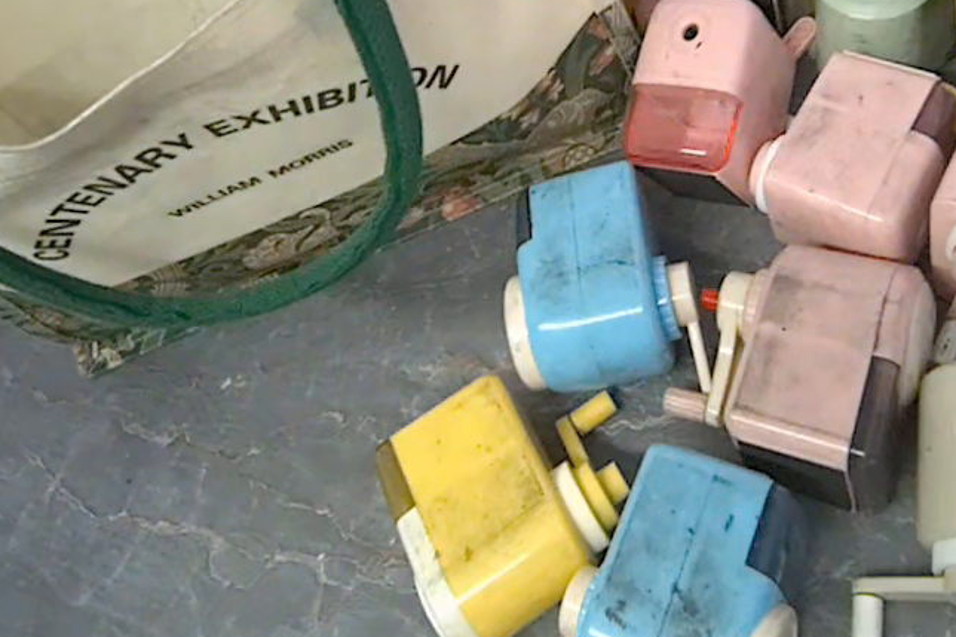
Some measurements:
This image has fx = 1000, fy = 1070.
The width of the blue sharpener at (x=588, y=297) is 2.8 inches.
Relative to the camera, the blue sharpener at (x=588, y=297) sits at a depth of 16.4 inches.
